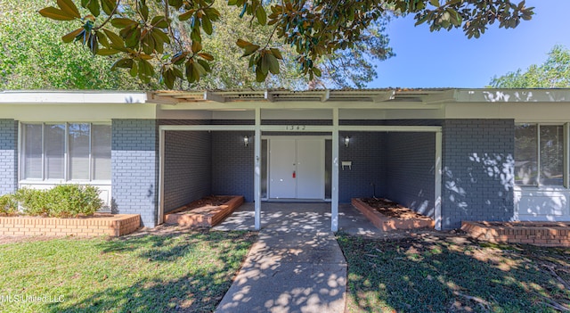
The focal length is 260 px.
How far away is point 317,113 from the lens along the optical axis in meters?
8.04

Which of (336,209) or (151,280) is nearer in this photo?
(151,280)

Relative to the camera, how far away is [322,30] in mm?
3199

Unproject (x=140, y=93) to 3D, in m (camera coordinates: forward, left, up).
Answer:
(5.20, 2.84, 1.24)

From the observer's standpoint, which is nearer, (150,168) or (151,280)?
(151,280)

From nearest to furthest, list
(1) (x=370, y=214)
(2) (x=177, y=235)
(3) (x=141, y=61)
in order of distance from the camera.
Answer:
(3) (x=141, y=61), (2) (x=177, y=235), (1) (x=370, y=214)

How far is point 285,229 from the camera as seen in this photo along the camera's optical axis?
225 inches

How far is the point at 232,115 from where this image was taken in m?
8.52

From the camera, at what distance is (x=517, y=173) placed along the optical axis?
19.0 ft

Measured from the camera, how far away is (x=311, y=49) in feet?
10.8

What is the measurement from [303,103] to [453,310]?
421 centimetres

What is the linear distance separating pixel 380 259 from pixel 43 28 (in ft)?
41.6

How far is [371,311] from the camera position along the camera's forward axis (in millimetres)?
2885

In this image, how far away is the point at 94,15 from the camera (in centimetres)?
174

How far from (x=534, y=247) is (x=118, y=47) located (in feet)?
21.9

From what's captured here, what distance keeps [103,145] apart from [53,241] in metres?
2.21

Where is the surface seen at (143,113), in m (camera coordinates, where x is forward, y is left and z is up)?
(5.81, 3.10, 0.94)

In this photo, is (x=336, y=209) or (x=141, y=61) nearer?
(x=141, y=61)

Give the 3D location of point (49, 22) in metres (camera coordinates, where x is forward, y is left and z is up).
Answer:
(9.38, 8.35, 4.73)

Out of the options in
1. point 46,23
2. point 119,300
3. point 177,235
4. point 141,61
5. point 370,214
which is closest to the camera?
point 141,61

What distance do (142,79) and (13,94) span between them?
17.8ft

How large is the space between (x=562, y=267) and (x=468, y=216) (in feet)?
5.63

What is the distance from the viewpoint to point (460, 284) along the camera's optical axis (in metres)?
3.41
